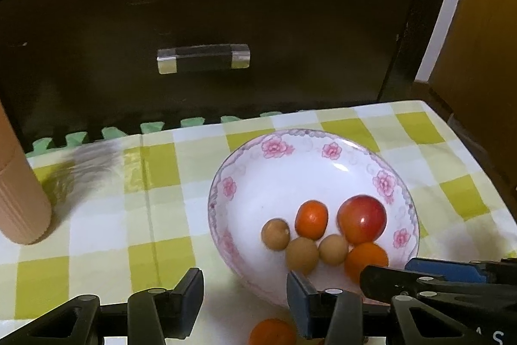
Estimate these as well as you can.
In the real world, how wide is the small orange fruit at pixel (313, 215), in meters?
0.026 m
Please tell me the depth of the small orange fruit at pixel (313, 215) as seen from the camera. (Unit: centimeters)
25.0 cm
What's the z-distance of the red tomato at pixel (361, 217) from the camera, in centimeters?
24.3 cm
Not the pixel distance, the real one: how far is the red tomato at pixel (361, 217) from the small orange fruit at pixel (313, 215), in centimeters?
3.8 cm
